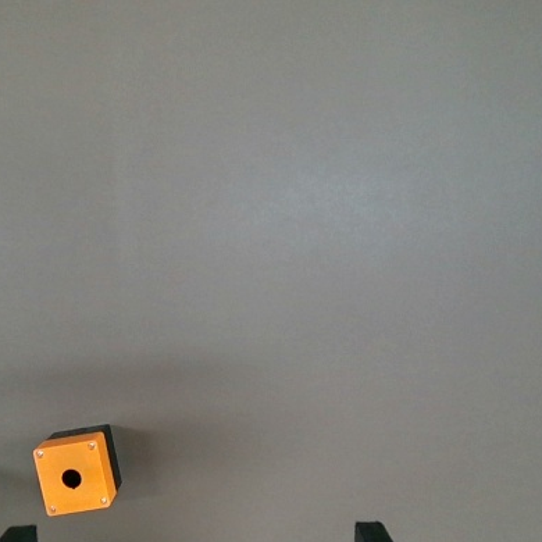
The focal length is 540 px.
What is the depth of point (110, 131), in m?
0.598
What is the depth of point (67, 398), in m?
0.639
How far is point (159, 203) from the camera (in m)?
0.608
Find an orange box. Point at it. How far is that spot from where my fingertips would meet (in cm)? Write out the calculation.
Where the fingertips would meet: at (197, 531), depth ≈ 16.4 cm
Orange box: at (77, 464), depth ≈ 58.0 cm
Forward = object depth − fingertip depth = 58.0 − 16.4 = 41.6 cm
Right of the fingertips ≈ -15.7 cm
Down from the fingertips ≈ 8.0 cm
Total distance = √(forward² + right² + down²) = √(41.6² + (-15.7)² + 8.0²) = 45.2 cm
